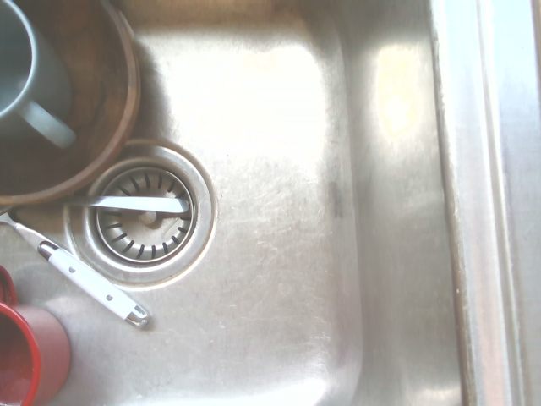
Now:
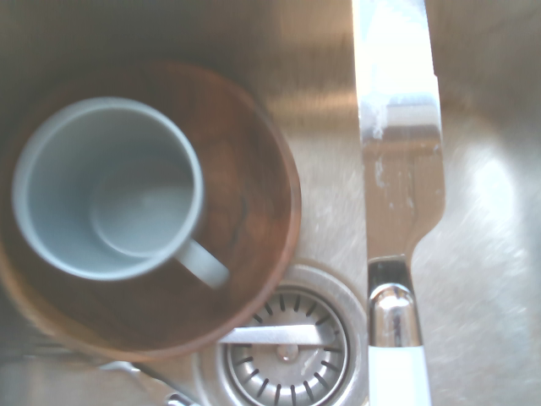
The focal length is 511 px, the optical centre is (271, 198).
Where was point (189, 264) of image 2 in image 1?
[31, 120]
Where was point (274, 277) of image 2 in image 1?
[113, 141]
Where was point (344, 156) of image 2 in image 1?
[193, 51]
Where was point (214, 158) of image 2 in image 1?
[79, 49]
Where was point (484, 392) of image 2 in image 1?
[291, 243]
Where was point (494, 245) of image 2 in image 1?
[310, 129]
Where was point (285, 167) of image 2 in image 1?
[128, 53]
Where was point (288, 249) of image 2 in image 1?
[127, 120]
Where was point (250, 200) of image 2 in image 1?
[110, 86]
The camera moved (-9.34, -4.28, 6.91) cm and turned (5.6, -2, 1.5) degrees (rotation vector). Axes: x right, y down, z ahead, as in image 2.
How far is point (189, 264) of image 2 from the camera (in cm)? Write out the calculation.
In image 1: (31, 120)
Lens distortion: small
With the camera's turn undone = (31, 120) rotated by (-5.6, 2, -1.5) degrees = (53, 177)
Parallax in x = 53 − 189 = -136 px
Pixels from centre = 53 − 271 = -218 px
Depth = (focal length × move right − pixels from centre × move ahead) / parallax = (511 × (-9.34) − (-218) × 6.91) / (-136) = (-4772.74 − (-1506.38)) / (-136) = -3266.36 / (-136) = 24.0 cm
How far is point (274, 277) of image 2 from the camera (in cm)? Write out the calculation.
In image 1: (113, 141)
Lens distortion: small
With the camera's turn undone = (113, 141) rotated by (-5.6, 2, -1.5) degrees = (132, 195)
Parallax in x = 132 − 274 = -142 px
Pixels from centre = 132 − 271 = -139 px
Depth = (focal length × move right − pixels from centre × move ahead) / parallax = (511 × (-9.34) − (-139) × 6.91) / (-142) = (-4772.74 − (-960.49)) / (-142) = -3812.25 / (-142) = 26.8 cm
